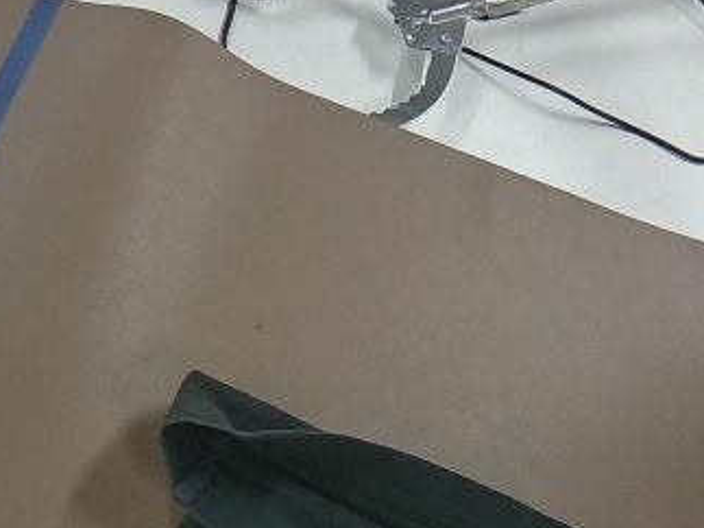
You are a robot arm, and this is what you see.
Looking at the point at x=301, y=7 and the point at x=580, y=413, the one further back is the point at x=301, y=7.
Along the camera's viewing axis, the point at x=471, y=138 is 61.1 cm out.
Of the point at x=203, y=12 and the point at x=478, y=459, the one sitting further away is the point at x=203, y=12.
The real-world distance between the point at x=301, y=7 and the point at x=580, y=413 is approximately 32.1 cm.
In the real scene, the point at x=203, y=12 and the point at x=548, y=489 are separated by 34.5 cm, point to point.
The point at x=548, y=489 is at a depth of 38.2 cm.
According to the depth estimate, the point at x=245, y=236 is 38.9 cm from the camera.
